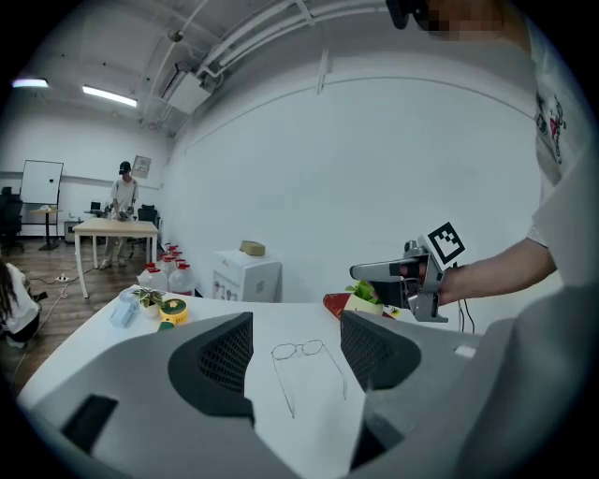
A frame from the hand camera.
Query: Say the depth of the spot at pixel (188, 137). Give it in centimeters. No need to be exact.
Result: 209cm.
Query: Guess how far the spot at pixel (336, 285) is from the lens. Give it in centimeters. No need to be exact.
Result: 71cm.
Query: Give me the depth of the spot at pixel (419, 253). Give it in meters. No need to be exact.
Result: 0.19m.
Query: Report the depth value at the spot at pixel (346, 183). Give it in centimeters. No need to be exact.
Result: 69cm.
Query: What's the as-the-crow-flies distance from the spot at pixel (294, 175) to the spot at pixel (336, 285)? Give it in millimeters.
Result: 700mm.
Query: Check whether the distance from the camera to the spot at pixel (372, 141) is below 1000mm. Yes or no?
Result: Yes.
